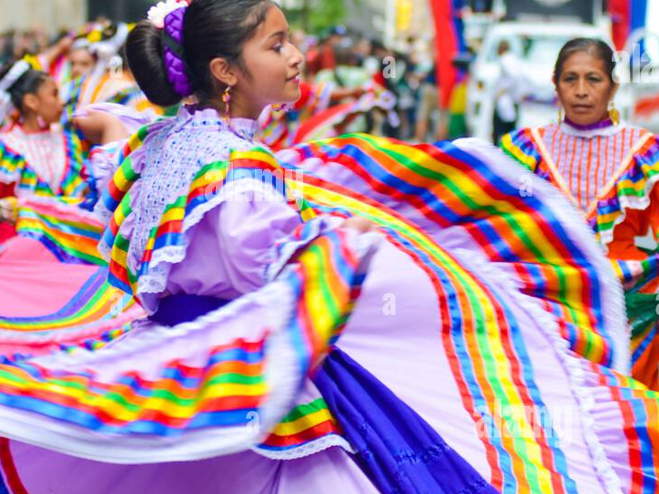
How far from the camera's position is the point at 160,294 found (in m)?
4.83

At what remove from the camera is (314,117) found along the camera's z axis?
15522mm

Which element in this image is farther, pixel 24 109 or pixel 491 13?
pixel 491 13

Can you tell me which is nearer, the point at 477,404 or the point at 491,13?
the point at 477,404

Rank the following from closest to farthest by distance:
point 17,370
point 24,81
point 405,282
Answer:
point 17,370 < point 405,282 < point 24,81

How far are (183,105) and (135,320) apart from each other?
59 cm

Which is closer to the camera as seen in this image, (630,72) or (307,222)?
(307,222)

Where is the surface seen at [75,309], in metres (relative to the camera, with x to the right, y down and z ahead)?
(-0.90, 0.22, 7.37)

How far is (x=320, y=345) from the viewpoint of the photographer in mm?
4414

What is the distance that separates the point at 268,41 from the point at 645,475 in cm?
147

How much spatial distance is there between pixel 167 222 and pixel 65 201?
4.32 m

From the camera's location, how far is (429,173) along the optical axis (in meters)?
5.92

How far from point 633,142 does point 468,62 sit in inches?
852

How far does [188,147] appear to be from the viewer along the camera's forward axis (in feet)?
15.8

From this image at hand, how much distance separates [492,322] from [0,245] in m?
3.58

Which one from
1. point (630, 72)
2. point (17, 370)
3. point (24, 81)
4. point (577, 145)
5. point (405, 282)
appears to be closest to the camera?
point (17, 370)

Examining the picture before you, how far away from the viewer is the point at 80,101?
11351 millimetres

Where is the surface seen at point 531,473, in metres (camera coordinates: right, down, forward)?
(0.48, 0.54, 5.00)

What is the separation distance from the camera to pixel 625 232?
785 cm

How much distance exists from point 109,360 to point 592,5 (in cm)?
3016

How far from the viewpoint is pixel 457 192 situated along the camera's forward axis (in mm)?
5934

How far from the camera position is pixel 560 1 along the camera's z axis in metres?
34.2

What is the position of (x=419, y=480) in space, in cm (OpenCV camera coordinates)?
(20, 53, 478)
